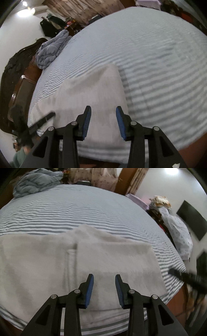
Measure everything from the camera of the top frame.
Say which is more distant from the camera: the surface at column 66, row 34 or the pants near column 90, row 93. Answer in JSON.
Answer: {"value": "surface at column 66, row 34"}
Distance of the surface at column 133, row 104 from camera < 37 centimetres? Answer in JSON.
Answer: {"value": true}
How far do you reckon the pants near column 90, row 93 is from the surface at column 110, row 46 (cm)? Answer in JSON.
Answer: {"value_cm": 24.1}
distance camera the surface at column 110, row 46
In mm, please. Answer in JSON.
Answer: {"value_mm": 331}
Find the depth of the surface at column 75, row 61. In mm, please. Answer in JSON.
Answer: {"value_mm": 445}
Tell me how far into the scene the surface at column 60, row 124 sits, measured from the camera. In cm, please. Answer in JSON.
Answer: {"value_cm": 24.2}
